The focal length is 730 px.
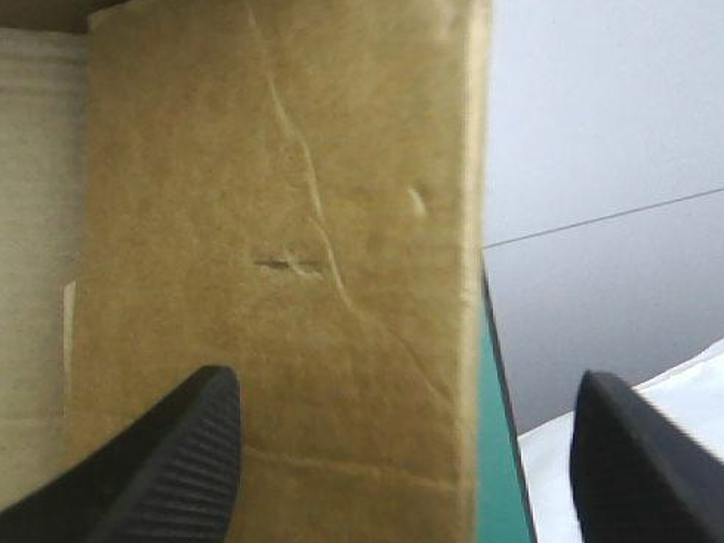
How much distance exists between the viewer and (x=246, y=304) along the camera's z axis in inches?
5.10

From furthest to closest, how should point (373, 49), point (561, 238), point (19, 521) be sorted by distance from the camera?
point (561, 238), point (373, 49), point (19, 521)

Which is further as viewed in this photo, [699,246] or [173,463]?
[699,246]

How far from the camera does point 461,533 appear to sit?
0.107m

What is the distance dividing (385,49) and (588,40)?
0.867 ft

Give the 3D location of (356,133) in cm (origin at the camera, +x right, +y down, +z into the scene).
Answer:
(-0.1, -2.1, 11.2)

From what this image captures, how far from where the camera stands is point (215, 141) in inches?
5.18

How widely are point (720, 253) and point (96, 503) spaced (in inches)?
13.78

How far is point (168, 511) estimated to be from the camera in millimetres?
92

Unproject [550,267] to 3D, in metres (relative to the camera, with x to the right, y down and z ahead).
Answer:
(0.087, -0.002, 0.336)

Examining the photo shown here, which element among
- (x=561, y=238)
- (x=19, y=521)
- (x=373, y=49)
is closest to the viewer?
(x=19, y=521)

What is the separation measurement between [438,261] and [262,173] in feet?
0.123

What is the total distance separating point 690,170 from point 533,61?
10.0 cm

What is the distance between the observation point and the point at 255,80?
12.4cm

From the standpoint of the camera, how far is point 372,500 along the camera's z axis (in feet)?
0.379

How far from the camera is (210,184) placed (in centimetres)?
13.3

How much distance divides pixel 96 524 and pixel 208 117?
77 millimetres

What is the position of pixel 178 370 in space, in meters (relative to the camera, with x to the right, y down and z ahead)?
(-0.034, 0.019, 0.142)

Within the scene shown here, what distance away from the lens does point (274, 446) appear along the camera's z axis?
0.127 metres

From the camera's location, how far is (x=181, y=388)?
111mm

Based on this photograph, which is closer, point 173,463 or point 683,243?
point 173,463

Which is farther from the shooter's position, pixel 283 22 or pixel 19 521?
pixel 283 22

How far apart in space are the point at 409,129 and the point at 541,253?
24.1 cm
